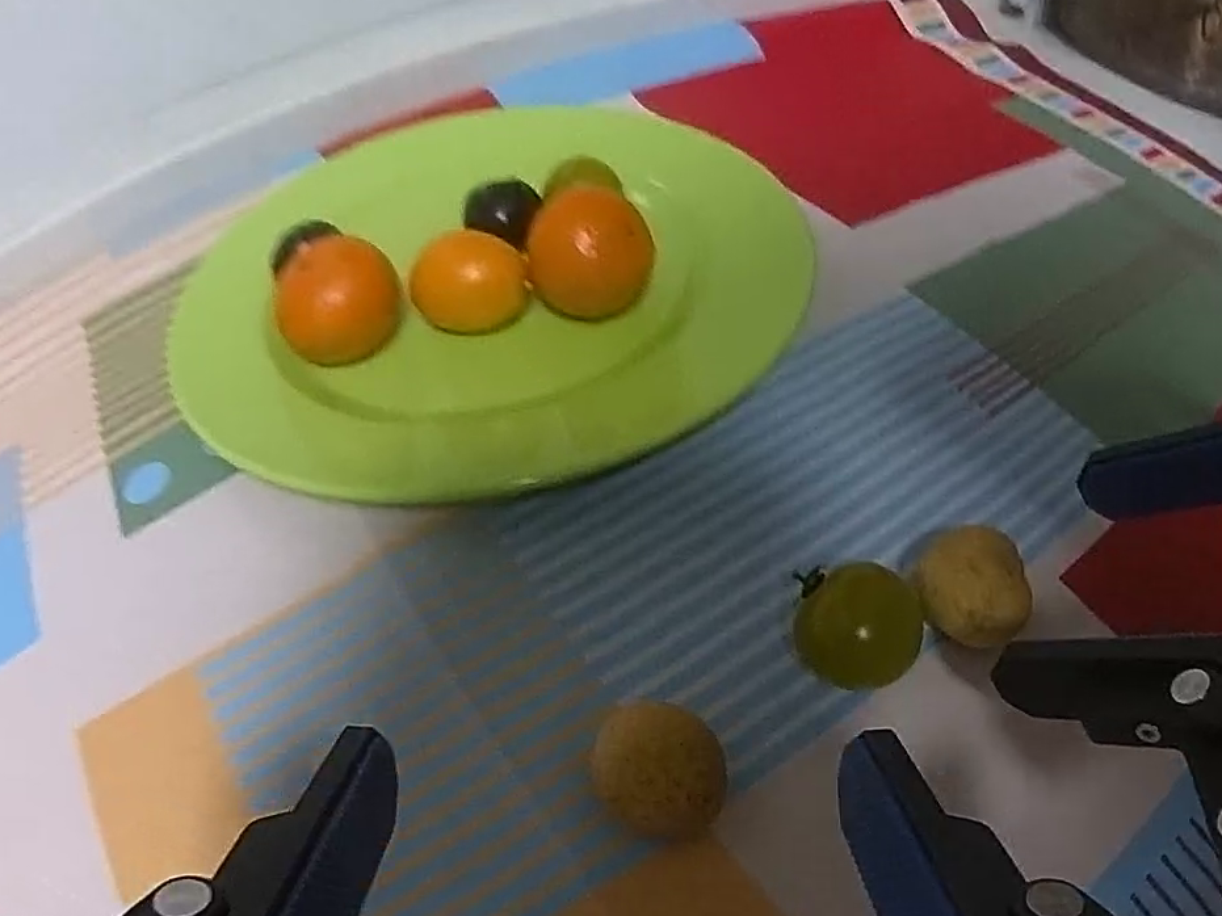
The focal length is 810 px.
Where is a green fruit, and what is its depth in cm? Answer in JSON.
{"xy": [856, 617], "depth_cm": 16.2}
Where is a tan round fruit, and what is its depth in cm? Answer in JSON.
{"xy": [659, 765], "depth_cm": 14.7}
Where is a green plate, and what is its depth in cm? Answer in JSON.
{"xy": [549, 398], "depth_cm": 22.4}
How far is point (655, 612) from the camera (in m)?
0.191
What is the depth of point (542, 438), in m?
0.204
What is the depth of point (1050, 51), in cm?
43.6
